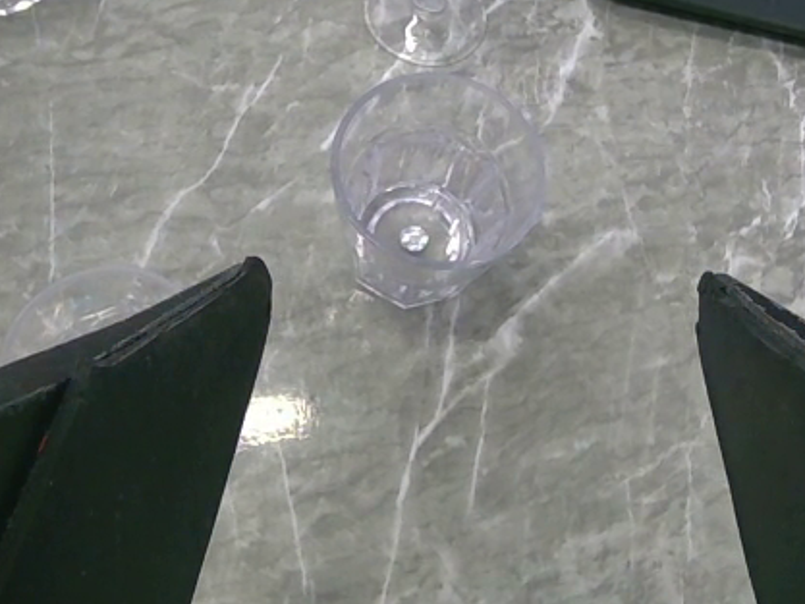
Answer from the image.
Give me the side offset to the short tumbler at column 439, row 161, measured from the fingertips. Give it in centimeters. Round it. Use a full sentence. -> Laterally, the short tumbler at column 439, row 161 lies away from the gripper tips by 3 centimeters to the left.
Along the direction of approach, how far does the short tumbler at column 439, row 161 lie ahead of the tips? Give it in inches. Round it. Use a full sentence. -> Looking down the gripper's axis, the fingertips are behind the short tumbler at column 439, row 161 by 7 inches.
